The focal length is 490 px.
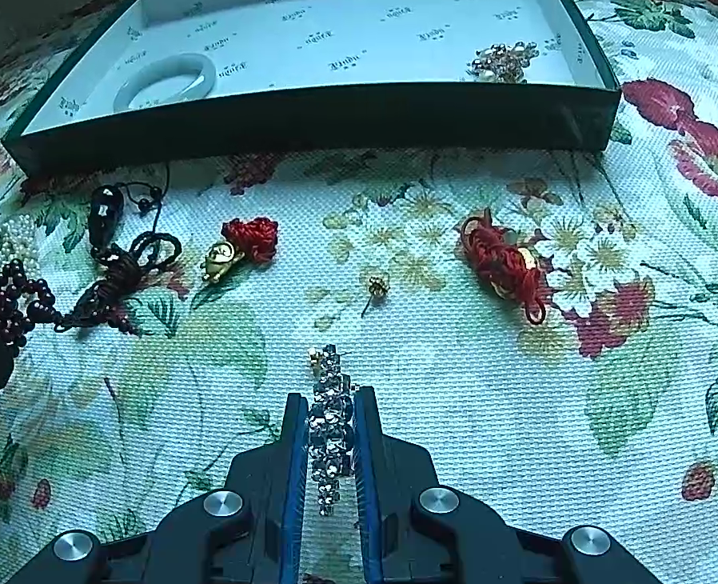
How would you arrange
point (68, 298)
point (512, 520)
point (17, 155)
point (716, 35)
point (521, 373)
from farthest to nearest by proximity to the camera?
point (716, 35) > point (17, 155) > point (68, 298) > point (521, 373) > point (512, 520)

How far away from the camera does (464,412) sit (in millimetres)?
148

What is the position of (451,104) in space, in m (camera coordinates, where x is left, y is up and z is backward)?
(-0.039, 0.077, -0.191)

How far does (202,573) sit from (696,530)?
5.59 inches

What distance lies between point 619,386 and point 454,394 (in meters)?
0.06

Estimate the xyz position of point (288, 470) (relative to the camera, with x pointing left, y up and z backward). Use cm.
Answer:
(1.4, -3.5, -9.1)

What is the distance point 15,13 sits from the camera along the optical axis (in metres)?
0.56

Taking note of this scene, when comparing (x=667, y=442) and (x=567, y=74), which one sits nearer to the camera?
(x=667, y=442)

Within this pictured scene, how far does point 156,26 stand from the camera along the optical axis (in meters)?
0.35

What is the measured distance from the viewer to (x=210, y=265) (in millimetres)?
187

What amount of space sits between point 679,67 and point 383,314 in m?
0.25

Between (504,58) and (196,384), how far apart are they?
0.21 m

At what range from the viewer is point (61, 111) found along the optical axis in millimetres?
274

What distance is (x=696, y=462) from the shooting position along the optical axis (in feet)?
0.41

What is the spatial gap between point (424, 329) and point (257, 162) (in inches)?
4.66

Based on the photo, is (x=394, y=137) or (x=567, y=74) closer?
(x=394, y=137)

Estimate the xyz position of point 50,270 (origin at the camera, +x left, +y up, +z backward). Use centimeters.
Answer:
(15.1, 1.1, -20.7)

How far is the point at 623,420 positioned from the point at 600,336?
3.1cm

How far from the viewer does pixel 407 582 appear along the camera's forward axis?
0.216ft

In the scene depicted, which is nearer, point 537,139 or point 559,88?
point 559,88

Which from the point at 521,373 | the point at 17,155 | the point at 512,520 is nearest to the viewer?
the point at 512,520

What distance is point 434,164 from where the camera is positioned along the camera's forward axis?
0.21 metres

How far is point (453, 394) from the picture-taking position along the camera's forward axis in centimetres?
15.1
